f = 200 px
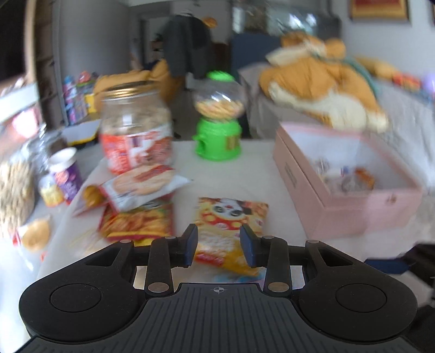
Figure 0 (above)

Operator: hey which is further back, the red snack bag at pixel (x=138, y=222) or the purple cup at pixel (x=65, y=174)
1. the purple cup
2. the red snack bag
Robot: 1.
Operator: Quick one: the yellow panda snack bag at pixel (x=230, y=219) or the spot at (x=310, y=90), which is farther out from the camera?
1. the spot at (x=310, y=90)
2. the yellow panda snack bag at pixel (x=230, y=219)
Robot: 1.
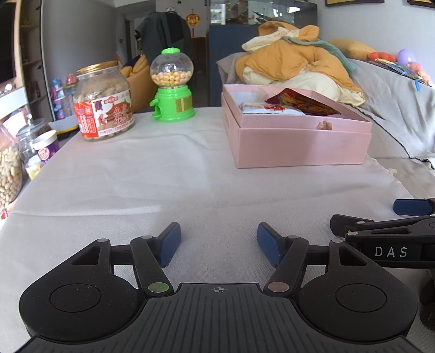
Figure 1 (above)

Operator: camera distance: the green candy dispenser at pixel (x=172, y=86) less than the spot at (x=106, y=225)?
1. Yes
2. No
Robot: 2.
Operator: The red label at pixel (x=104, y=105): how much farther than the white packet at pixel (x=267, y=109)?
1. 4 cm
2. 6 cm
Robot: 2.
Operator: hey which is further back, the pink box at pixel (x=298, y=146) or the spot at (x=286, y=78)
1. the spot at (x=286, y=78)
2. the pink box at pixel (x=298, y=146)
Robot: 1.
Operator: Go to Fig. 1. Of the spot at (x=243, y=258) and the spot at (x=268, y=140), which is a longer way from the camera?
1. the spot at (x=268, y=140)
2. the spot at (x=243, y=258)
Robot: 1.
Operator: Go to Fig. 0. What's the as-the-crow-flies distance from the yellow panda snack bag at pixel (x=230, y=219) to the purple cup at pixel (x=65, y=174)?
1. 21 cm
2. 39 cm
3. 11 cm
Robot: 2.
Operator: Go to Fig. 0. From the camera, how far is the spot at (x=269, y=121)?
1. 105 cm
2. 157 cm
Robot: 1.
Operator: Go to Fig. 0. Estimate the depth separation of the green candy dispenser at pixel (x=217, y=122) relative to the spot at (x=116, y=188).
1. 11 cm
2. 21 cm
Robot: 1.
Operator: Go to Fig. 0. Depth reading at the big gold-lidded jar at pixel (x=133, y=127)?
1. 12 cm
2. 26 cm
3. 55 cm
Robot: 2.
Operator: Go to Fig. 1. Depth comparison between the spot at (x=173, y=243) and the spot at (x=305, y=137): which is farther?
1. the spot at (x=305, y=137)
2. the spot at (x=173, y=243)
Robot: 1.
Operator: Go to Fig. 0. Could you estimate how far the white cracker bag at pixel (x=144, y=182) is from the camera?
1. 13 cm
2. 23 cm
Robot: 2.
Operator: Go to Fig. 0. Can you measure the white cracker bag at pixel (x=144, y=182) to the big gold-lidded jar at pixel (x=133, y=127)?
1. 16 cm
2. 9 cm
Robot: 2.
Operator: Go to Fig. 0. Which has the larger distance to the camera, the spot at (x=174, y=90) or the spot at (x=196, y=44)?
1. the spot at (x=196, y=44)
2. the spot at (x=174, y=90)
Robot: 2.
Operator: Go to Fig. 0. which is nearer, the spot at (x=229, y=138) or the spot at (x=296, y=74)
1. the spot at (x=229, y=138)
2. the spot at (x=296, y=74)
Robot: 1.
